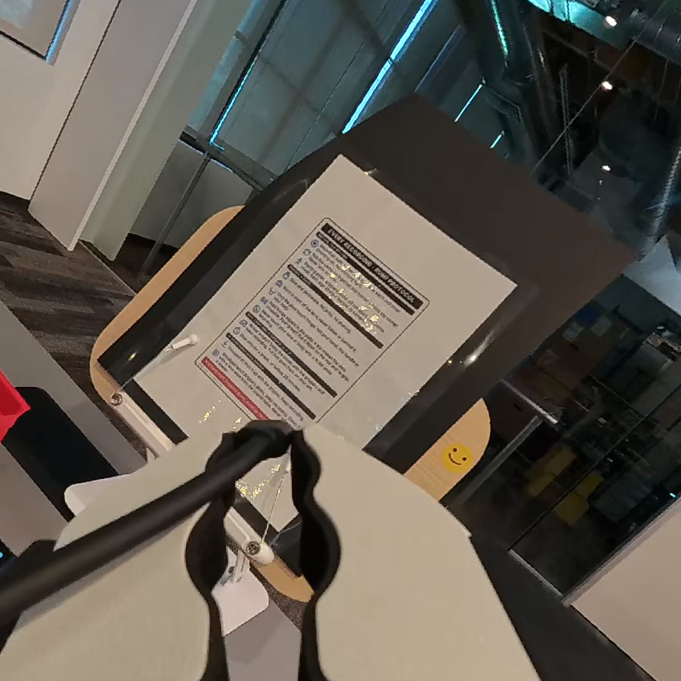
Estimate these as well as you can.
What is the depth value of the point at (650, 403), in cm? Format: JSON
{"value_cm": 385.1}
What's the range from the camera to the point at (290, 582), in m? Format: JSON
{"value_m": 0.483}
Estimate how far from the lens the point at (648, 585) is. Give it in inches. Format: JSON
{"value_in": 143.1}
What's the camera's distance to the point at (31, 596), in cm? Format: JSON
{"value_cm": 7.2}
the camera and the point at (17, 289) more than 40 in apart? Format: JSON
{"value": true}
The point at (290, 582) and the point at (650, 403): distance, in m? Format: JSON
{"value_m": 3.840}
